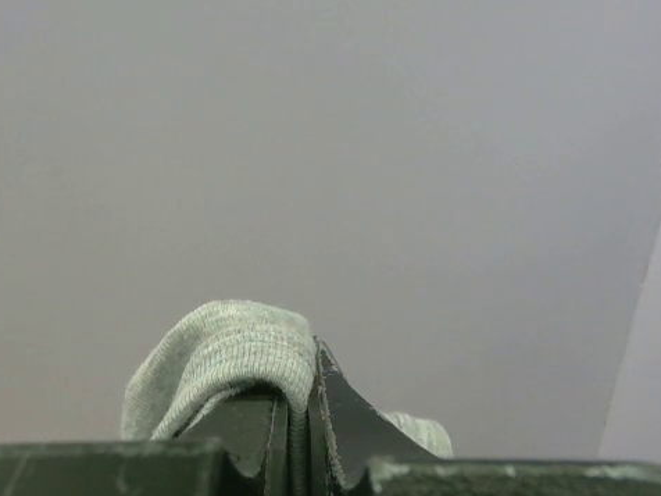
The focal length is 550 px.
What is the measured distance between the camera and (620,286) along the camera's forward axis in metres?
0.535

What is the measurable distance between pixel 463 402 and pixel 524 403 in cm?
6.8

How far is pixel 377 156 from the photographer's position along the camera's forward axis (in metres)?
0.438

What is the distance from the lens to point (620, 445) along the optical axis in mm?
568

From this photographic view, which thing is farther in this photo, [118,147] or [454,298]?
[454,298]

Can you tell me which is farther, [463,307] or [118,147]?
[463,307]

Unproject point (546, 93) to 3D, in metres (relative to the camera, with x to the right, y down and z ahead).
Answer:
(0.171, -0.122, 0.451)

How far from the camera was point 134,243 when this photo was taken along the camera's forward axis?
1.380 ft

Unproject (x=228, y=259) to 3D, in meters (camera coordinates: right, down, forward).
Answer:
(-0.083, 0.009, 0.442)

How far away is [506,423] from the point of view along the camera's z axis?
0.557 meters

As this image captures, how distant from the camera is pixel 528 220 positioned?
49.0 centimetres

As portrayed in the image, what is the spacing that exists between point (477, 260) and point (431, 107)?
0.469 ft

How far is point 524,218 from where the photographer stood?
0.488 meters

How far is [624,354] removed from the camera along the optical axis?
561 mm

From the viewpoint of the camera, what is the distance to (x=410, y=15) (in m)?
0.411

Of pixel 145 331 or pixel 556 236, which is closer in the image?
pixel 145 331

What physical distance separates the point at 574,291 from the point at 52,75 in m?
0.476

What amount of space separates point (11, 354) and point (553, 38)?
500 mm

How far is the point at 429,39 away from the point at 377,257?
174 mm

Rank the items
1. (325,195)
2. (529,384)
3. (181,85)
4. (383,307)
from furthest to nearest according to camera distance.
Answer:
(529,384), (383,307), (325,195), (181,85)

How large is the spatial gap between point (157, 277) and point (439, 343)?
262mm

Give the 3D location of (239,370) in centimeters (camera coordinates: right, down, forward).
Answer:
(-1.6, 2.1, 9.4)

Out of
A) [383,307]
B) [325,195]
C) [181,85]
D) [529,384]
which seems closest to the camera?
[181,85]
